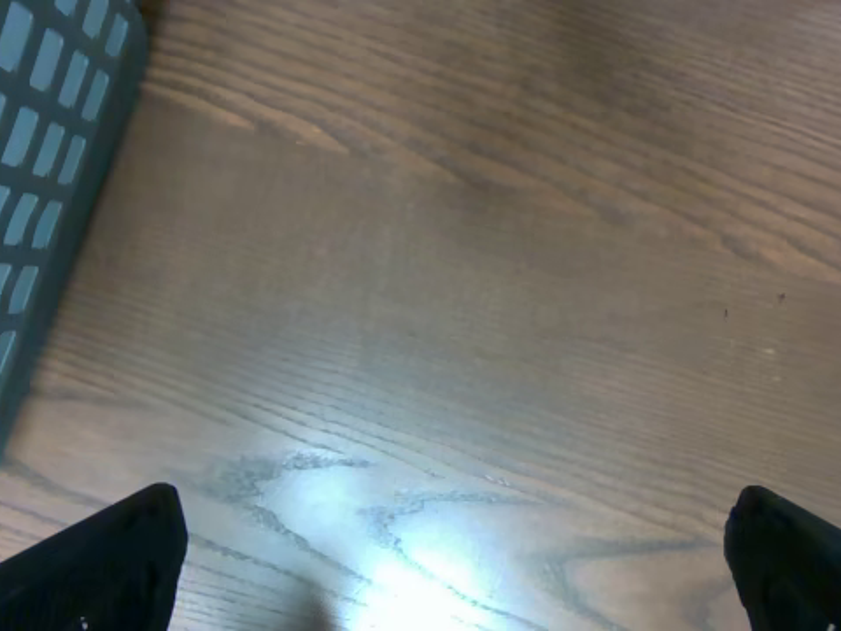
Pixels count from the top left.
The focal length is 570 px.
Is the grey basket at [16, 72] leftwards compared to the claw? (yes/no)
yes
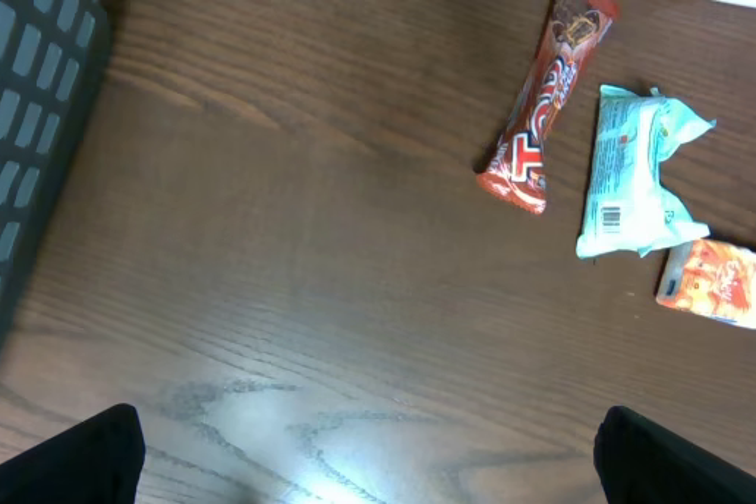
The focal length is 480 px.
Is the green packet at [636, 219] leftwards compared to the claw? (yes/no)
no
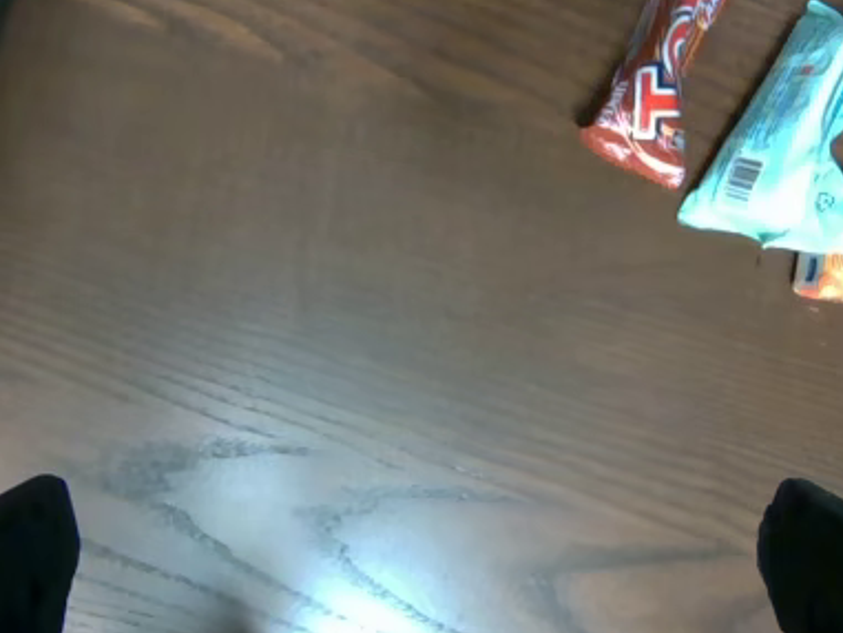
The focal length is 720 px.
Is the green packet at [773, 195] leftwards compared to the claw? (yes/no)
no
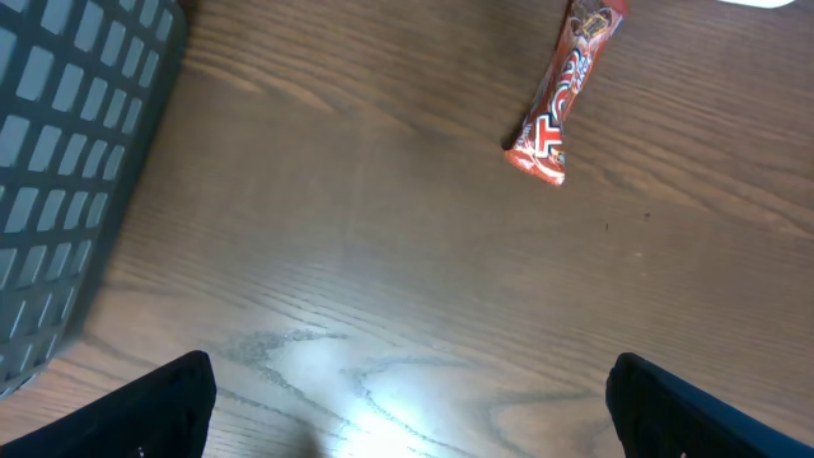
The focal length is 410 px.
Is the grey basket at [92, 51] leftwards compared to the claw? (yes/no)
yes
